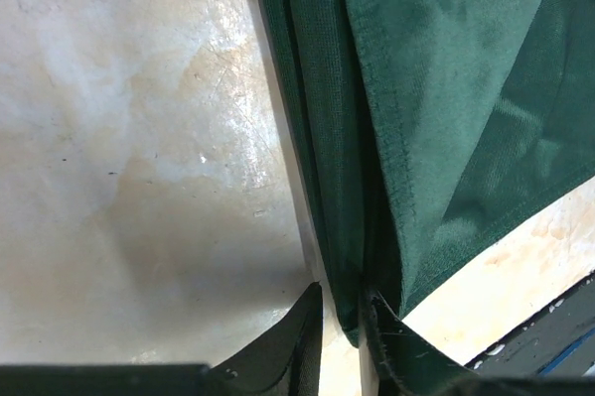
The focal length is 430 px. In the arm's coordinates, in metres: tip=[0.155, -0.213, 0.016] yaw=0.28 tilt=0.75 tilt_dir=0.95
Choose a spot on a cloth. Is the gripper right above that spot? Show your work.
Cloth: at (468, 103)
Spot straight below the gripper: (335, 290)
Error right in the image ≈ 0.056 m
Error up in the image ≈ 0.060 m
Image right, in the arm's axes = (cos(yaw), sin(yaw)) = (cos(0.28), sin(0.28)) = (0.961, 0.276)
Image up, in the arm's axes = (-sin(yaw), cos(yaw)) = (-0.276, 0.961)
Move = error right × image right + error up × image up = 0.056 × (0.961, 0.276) + 0.060 × (-0.276, 0.961) = (0.037, 0.073) m
Goal = tip + move = (0.155, -0.213) + (0.037, 0.073) = (0.192, -0.140) m
Distance to move = √(0.037² + 0.073²) = 0.082 m
Lined up (within 0.02 m)? 0.082 ≥ 0.02, so no
